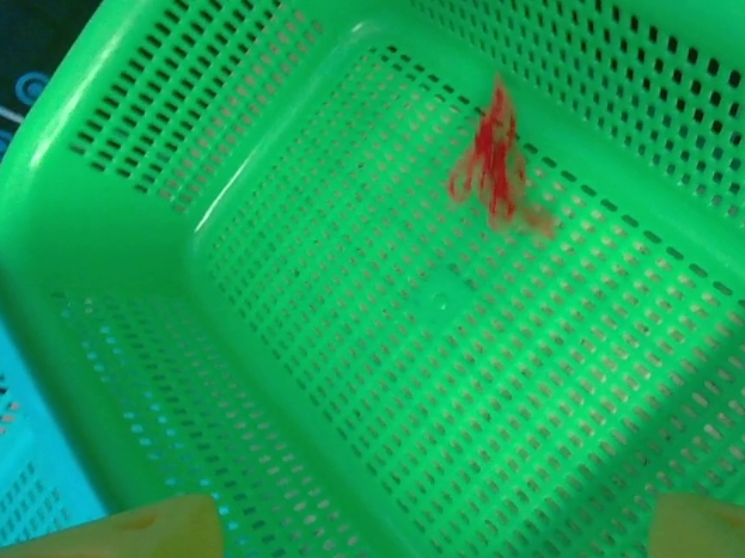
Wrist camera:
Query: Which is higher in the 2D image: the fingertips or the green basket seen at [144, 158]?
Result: The green basket seen at [144, 158] is higher in the 2D image.
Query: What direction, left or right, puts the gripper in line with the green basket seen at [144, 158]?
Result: That's left.
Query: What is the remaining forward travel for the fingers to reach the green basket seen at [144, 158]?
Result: Estimated 8.9 inches.
